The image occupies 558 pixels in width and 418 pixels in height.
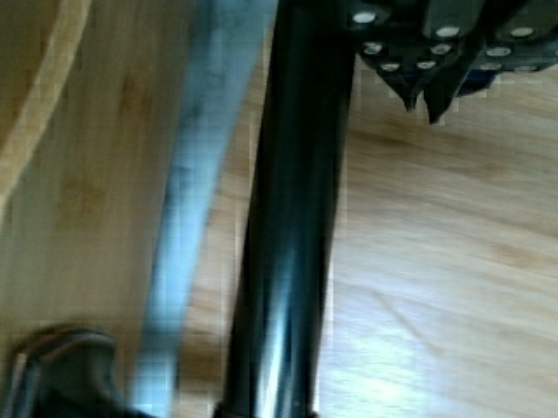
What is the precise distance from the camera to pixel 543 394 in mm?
190

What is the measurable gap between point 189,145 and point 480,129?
0.364 feet

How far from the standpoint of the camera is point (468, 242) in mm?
198

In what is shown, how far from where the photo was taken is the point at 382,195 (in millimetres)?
202

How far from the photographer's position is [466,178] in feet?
0.66

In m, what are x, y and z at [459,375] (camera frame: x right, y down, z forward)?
(0.066, 0.061, 0.193)

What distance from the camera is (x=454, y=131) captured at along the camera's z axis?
0.664 feet

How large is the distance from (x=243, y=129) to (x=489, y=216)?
3.89 inches

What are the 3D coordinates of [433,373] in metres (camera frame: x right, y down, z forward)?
(0.056, 0.060, 0.194)

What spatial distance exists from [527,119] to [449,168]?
36 millimetres

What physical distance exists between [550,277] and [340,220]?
81mm

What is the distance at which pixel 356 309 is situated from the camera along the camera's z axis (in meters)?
0.20

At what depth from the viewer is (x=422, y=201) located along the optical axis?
201mm

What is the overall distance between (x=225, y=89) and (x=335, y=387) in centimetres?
11.8

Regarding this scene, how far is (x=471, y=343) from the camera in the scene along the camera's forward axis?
194mm

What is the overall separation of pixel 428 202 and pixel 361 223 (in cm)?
2.7

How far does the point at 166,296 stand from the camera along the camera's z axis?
0.20m

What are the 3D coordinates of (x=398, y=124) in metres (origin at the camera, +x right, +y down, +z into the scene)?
(0.046, -0.033, 0.204)
